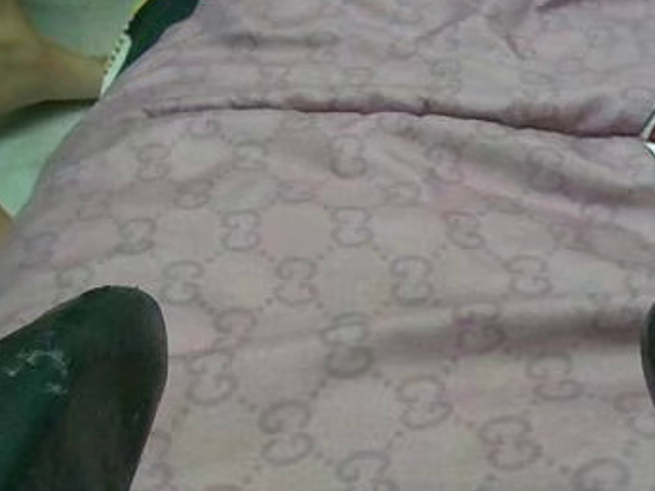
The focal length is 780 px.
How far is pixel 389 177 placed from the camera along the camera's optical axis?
0.845 ft

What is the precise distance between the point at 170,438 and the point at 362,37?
19.4cm

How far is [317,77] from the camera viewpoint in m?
0.30

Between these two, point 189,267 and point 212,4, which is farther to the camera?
point 212,4

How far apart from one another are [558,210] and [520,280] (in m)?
0.04

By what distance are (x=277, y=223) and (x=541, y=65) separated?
135mm

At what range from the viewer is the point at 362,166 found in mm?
262

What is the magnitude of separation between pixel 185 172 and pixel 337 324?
8.5cm

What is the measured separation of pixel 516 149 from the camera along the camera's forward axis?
26.8 centimetres

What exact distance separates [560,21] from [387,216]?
0.14 m

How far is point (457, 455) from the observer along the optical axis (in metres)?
0.18

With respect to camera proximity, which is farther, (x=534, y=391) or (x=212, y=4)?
(x=212, y=4)

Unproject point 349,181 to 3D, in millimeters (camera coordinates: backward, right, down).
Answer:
(-257, 7, -21)

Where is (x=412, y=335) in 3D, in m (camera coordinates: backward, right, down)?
(-0.210, 0.023, 0.025)

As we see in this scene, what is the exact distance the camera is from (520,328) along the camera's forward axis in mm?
210

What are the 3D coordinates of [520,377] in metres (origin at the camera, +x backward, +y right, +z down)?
(-0.202, 0.051, 0.035)

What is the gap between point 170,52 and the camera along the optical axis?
1.102ft

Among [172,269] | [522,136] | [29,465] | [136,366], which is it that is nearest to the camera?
[29,465]

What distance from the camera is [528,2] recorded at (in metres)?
0.34

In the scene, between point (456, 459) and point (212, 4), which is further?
point (212, 4)

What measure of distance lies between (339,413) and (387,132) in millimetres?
119

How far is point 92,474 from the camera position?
0.255 ft

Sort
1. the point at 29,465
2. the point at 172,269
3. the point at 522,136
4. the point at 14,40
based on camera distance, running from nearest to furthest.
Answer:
the point at 29,465 < the point at 172,269 < the point at 522,136 < the point at 14,40
